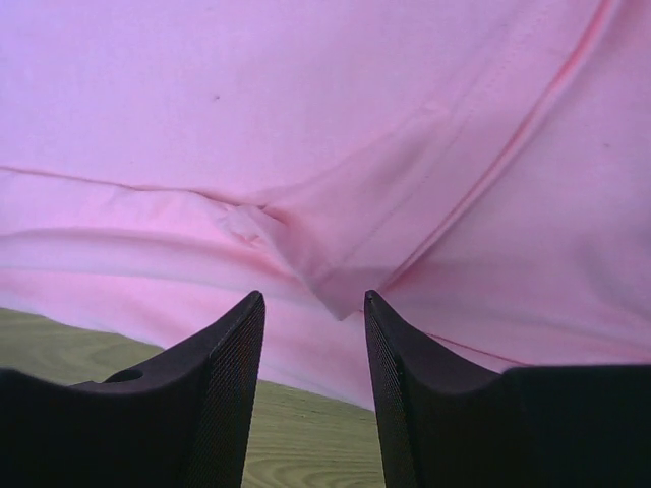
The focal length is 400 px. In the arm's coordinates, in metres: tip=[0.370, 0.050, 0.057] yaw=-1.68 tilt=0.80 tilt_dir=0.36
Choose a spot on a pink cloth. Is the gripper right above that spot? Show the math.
Pink cloth: pixel (441, 155)
Where the gripper would land: (353, 272)
Offset right in the image: about 0.039 m
Offset up in the image: about 0.053 m
Image right, in the arm's axes = (cos(yaw), sin(yaw)) = (cos(-1.68), sin(-1.68)) = (-0.109, -0.994)
Image up, in the arm's axes = (-sin(yaw), cos(yaw)) = (0.994, -0.109)
Move = offset right * image right + offset up * image up = 0.039 * (-0.109, -0.994) + 0.053 * (0.994, -0.109) = (0.048, -0.045) m
Target = tip + move = (0.370, 0.050) + (0.048, -0.045) = (0.418, 0.005) m
Distance to move = sqrt(0.048^2 + (-0.045)^2) = 0.066 m
Lined up (within 0.02 m)? 0.066 >= 0.02, so no
